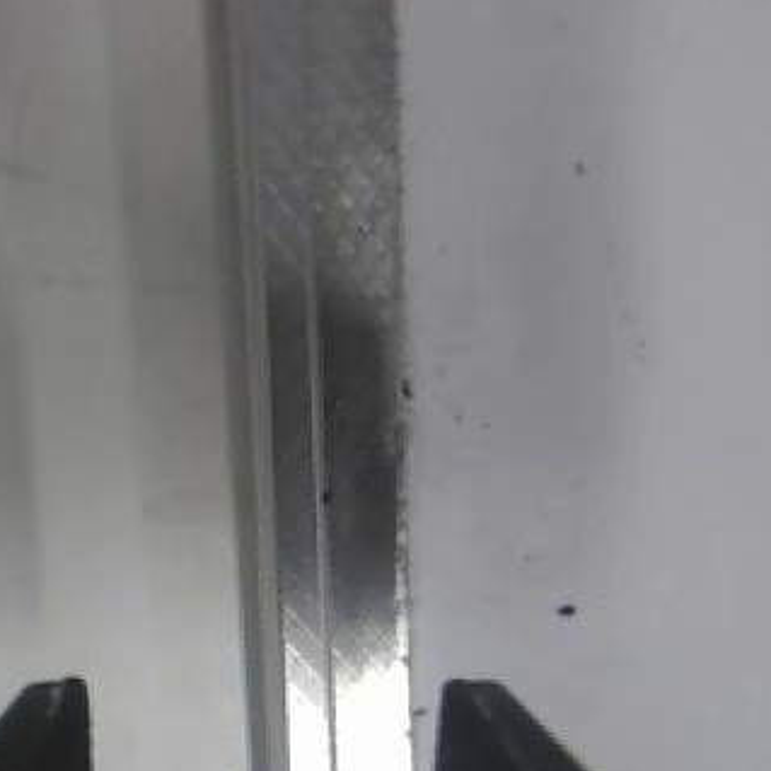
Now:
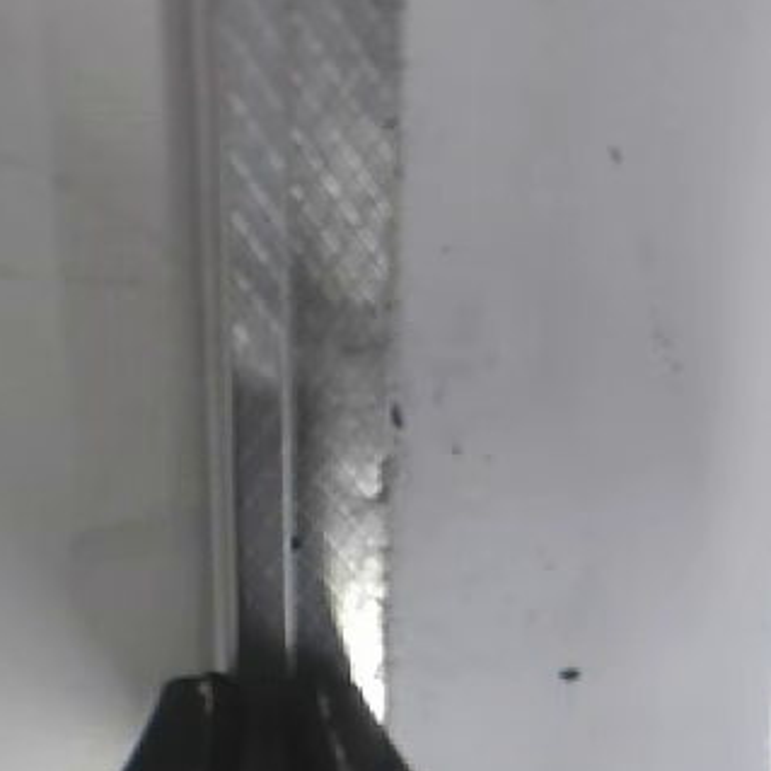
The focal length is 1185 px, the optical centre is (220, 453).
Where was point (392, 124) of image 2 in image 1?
[393, 150]
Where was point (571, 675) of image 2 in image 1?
[568, 611]
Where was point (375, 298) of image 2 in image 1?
[385, 291]
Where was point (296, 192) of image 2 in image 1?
[316, 206]
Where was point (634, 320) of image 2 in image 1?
[602, 306]
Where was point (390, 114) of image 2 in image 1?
[391, 142]
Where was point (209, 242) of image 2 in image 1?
[246, 254]
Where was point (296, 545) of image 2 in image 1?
[326, 499]
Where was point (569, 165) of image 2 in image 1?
[538, 180]
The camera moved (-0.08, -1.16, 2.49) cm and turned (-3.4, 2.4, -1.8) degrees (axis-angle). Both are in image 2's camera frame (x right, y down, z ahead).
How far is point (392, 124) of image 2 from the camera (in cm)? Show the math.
In image 1: (393, 150)
Lens distortion: small
Corrected for the turn = (393, 150) rotated by (3.4, -2.4, 1.8) degrees = (356, 81)
Disparity in y = 81 - 124 = -43 px
Pixels from centre = 81 - 453 = -372 px
Depth = (focal length × move down - pixels from centre × move ahead) / disparity = (1185 × (-1.16) - (-372) × 2.49) / (-43) = (-1374.6 - (-926.28)) / (-43) = -448.32 / (-43) = 10.4 cm
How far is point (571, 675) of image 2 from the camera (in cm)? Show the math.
In image 1: (568, 611)
Lens distortion: small
Corrected for the turn = (568, 611) rotated by (3.4, -2.4, 1.8) degrees = (509, 548)
Disparity in y = 548 - 675 = -127 px
Pixels from centre = 548 - 453 = 95 px
Depth = (focal length × move down - pixels from centre × move ahead) / disparity = (1185 × (-1.16) - 95 × 2.49) / (-127) = (-1374.6 - 236.55) / (-127) = -1611.15 / (-127) = 12.7 cm
